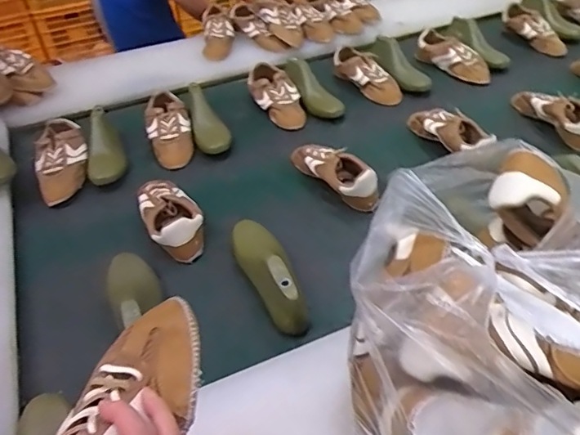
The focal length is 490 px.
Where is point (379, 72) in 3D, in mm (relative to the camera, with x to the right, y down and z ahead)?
(224, -363, 1234)

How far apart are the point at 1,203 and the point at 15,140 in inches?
9.49

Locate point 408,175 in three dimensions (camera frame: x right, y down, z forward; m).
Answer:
(0.135, -0.048, 0.559)

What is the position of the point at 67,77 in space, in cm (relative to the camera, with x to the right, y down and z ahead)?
(-52.9, -33.3, 117.3)

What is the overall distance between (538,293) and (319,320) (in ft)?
1.539

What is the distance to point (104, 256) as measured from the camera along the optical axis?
0.890m

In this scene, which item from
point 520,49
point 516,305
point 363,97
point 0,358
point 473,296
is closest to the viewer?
point 473,296

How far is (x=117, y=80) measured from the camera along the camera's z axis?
123.2 cm

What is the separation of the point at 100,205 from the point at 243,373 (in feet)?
1.658

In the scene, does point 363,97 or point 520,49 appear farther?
point 520,49

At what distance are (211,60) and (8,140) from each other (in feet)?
1.733

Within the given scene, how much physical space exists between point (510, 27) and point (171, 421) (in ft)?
4.904

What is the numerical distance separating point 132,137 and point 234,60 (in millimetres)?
388

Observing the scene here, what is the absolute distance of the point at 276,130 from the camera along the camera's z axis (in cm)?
114.6

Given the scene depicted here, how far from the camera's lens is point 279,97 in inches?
45.84

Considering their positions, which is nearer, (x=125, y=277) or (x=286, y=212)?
(x=125, y=277)

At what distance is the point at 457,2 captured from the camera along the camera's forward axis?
61.39 inches

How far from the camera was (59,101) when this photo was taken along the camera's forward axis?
1.175 metres

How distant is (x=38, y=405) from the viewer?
56.1 centimetres

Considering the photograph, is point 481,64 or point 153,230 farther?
point 481,64

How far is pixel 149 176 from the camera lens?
987mm

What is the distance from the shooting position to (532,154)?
22.20 inches

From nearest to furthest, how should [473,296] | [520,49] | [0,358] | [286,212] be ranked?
[473,296], [0,358], [286,212], [520,49]
